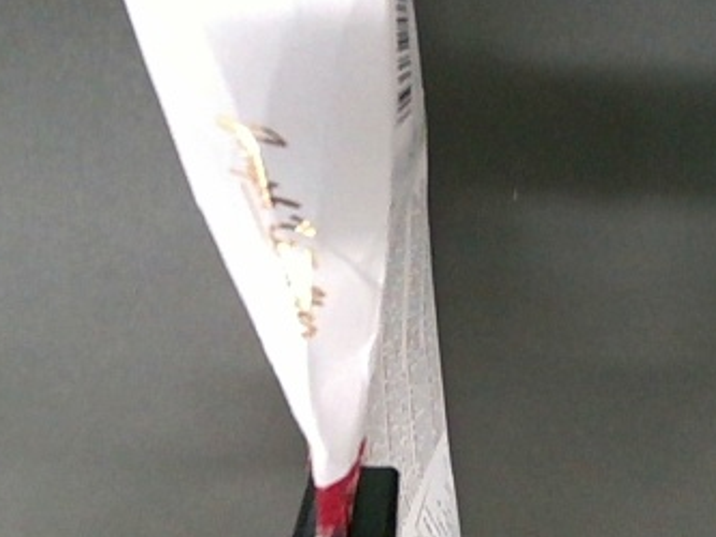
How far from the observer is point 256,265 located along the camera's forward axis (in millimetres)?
125

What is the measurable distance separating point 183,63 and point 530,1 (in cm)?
11.4

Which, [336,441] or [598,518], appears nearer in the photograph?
[336,441]

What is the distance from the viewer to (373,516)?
0.138m

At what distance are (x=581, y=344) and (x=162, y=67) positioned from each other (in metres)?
0.148

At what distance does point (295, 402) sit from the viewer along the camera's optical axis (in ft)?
0.427

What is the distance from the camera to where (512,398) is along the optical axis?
233 mm

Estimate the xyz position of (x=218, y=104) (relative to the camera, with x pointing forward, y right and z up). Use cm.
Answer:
(12.0, -2.0, 2.4)

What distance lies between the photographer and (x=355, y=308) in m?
0.129

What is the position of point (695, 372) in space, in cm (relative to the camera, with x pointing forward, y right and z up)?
(22.7, 9.4, -2.9)

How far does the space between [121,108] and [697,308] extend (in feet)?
0.533

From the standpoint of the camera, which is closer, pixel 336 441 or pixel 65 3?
pixel 336 441

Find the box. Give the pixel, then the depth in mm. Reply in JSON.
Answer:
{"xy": [276, 142], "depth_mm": 121}

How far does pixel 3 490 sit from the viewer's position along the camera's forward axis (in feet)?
0.825

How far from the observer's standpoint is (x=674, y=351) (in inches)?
8.91

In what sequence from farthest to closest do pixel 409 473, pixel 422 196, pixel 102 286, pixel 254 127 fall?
pixel 102 286 → pixel 422 196 → pixel 409 473 → pixel 254 127

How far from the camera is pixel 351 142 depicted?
123mm

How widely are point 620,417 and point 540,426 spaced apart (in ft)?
0.074
